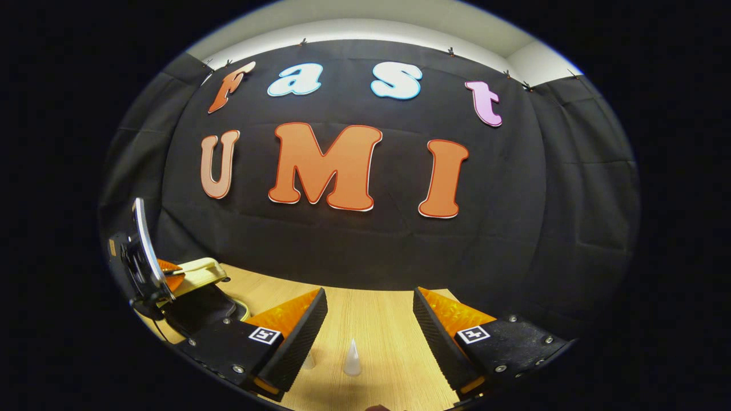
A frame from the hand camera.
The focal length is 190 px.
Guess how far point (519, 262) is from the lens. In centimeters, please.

59.0 cm

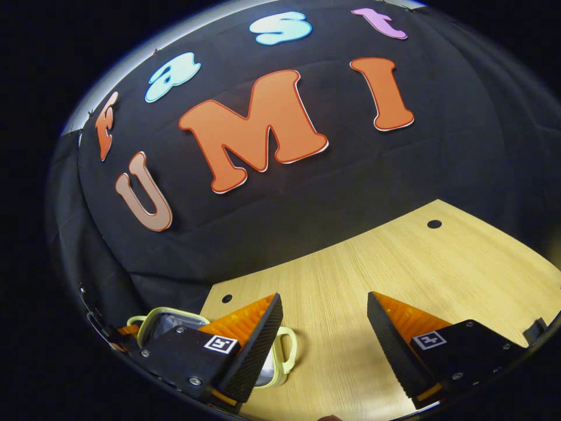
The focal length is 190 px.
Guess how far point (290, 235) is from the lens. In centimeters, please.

63.1 cm

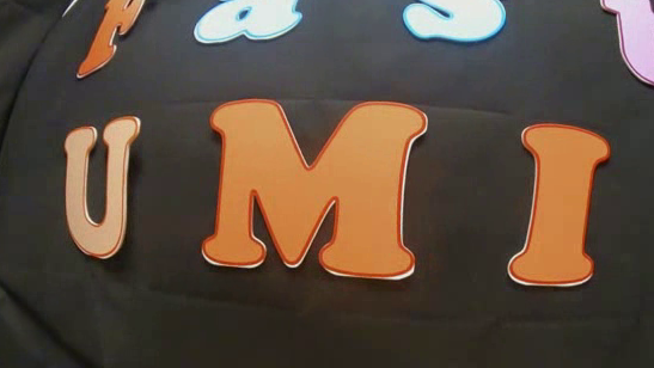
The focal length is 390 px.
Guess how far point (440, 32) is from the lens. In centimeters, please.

60.7 cm

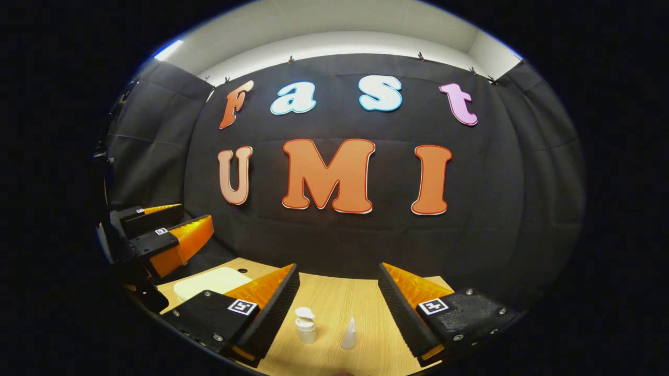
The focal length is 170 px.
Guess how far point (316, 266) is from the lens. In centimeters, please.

69.5 cm

